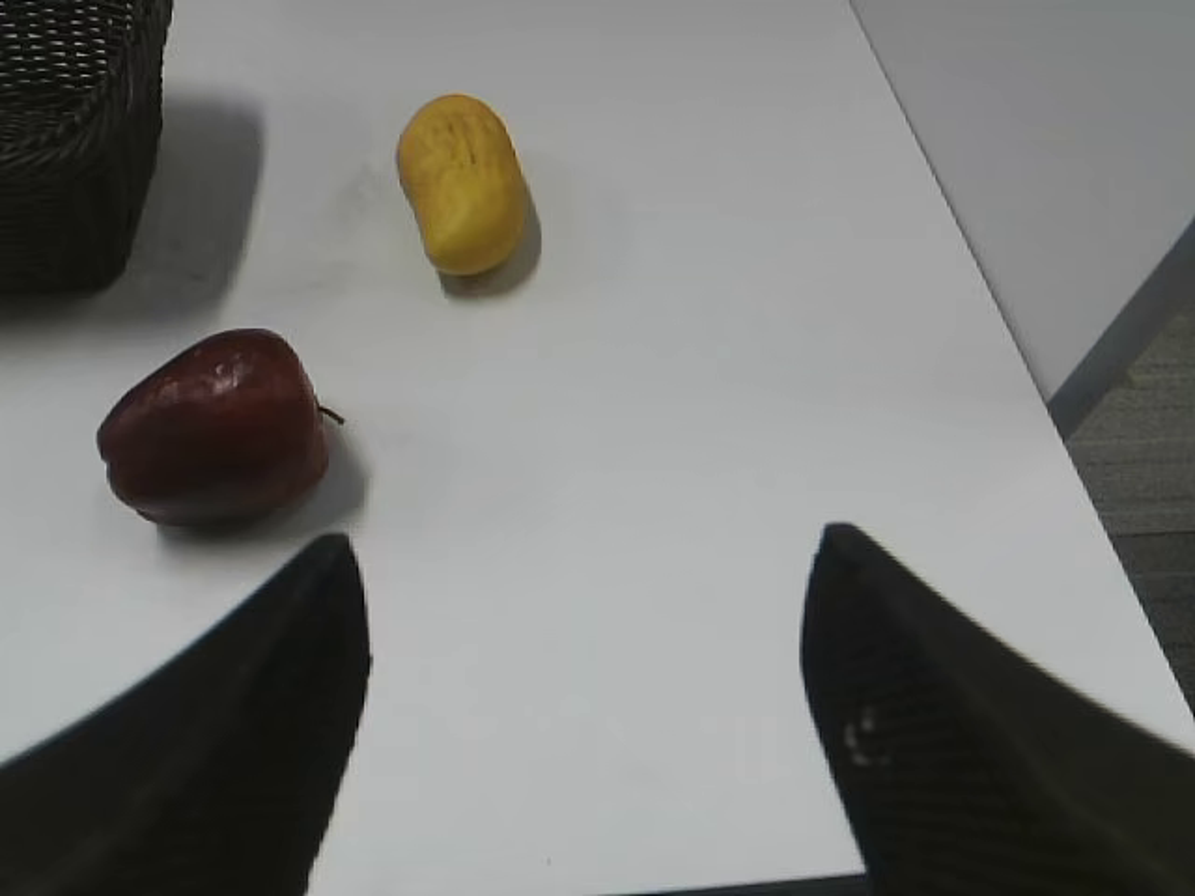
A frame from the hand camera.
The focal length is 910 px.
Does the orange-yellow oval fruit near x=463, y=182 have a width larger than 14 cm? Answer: no
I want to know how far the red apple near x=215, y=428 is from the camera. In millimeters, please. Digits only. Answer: 353
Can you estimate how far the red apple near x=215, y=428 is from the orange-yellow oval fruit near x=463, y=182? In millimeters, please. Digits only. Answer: 188
